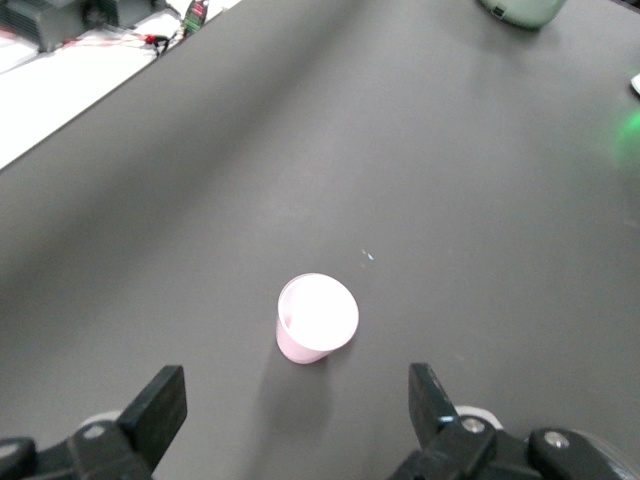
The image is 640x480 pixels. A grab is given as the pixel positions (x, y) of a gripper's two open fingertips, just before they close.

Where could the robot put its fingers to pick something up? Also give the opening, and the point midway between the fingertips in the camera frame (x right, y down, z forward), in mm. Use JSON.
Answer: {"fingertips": [[272, 306], [344, 352]], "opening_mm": 90, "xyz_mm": [-16, 91, 412]}

